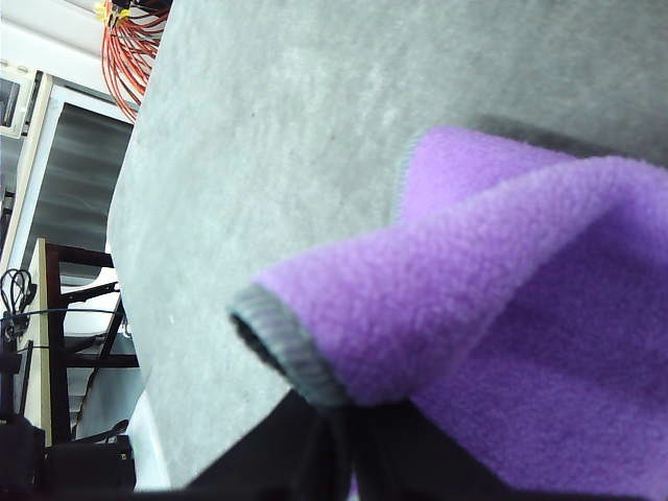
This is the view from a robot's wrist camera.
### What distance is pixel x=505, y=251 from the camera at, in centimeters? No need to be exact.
9 cm

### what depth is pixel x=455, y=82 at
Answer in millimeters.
184 mm

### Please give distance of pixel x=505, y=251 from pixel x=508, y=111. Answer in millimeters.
86 mm

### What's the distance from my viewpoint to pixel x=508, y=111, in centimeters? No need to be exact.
16 cm

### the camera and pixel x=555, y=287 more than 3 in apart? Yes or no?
yes

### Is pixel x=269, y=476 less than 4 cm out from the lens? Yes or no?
no

